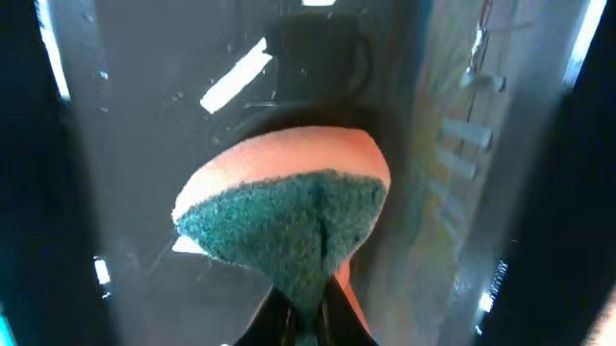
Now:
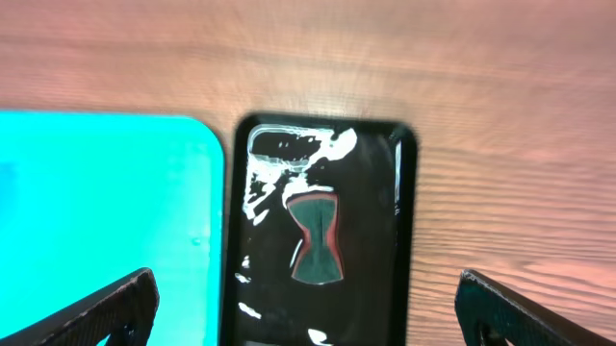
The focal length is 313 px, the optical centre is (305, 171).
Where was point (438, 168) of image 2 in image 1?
out of view
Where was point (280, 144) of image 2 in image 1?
out of view
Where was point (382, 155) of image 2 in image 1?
out of view
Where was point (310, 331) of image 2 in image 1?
out of view
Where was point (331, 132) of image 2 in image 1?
out of view
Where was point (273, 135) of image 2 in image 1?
out of view
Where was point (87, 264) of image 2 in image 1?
out of view
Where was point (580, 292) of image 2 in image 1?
out of view
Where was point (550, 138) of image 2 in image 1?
out of view
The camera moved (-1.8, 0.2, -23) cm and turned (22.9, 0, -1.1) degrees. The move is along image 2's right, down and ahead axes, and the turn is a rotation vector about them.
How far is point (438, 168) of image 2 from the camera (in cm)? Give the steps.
Match in image 1: out of view, so can't triangulate
Depth by eye ~ 33.9 cm
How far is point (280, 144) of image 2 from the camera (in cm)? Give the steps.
Match in image 1: out of view, so can't triangulate
Depth by eye ~ 34.2 cm
